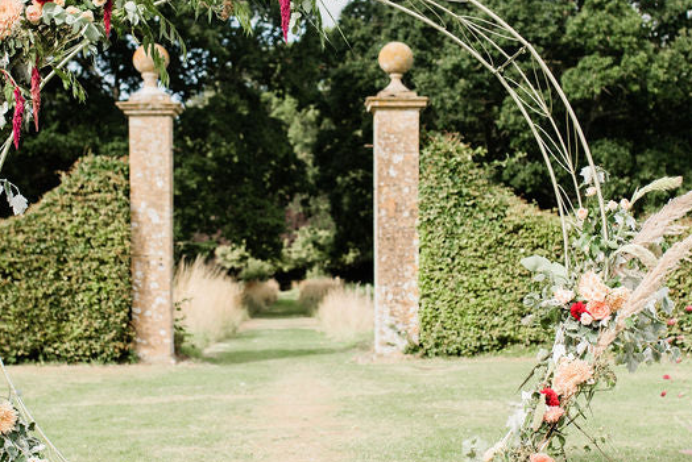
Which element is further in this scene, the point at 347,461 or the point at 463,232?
the point at 463,232

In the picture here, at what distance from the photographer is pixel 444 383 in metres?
9.86

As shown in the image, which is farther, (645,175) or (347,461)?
(645,175)

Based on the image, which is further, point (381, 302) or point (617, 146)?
point (617, 146)

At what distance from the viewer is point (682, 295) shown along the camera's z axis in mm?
11861

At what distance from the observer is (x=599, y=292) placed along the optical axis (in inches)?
172

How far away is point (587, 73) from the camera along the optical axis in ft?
60.3

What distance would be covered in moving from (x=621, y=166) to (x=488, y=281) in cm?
826

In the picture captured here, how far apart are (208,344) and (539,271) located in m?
10.1

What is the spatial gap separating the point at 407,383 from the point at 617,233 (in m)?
5.62

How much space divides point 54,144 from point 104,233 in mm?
7091

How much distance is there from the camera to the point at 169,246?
38.1ft

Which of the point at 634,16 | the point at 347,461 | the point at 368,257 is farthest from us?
the point at 368,257

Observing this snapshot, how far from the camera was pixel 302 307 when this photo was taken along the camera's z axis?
73.3 feet

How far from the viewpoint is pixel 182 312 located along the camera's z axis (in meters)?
14.2

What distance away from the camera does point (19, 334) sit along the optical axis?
37.9 ft

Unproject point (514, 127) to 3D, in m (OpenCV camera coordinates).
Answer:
(3.39, -2.10, 18.82)

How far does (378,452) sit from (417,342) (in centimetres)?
512

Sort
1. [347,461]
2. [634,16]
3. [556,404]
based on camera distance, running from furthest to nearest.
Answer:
[634,16] → [347,461] → [556,404]

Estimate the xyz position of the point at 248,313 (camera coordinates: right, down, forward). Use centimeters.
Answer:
(-214, 181, 2083)

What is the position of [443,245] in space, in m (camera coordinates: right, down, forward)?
(1.22, 0.18, 11.76)

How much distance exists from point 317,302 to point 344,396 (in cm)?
1230

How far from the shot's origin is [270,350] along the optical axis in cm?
1343
